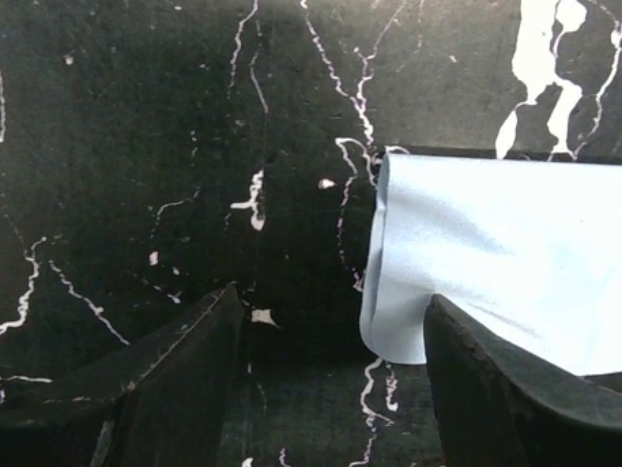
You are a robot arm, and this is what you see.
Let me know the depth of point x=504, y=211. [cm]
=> Looks like 14.4 cm.
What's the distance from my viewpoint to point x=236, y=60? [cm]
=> Looks like 12.8 cm.
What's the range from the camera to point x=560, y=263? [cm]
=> Maybe 15.1 cm.
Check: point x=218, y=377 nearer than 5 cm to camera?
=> no
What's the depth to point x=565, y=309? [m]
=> 0.157 m, roughly.
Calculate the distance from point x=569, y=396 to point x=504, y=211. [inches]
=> I'd say 3.0 in.
